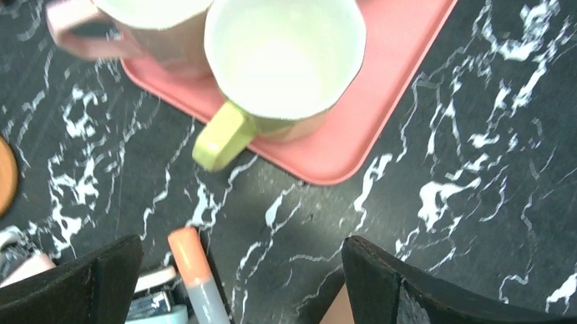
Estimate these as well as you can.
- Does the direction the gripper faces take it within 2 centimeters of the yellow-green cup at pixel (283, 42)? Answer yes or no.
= no
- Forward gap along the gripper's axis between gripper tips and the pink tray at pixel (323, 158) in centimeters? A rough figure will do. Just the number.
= 13
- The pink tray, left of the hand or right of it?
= right
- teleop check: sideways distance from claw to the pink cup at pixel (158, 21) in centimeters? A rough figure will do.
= left 4
